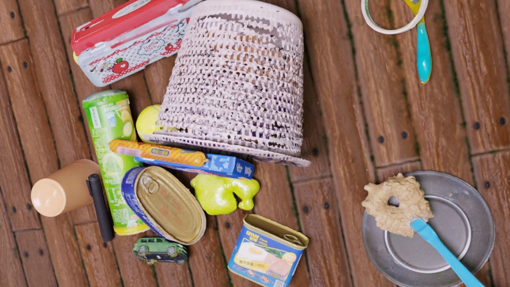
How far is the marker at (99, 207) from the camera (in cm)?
89.9
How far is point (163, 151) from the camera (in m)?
0.782
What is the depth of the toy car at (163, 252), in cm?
90.0
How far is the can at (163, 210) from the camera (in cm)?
84.6
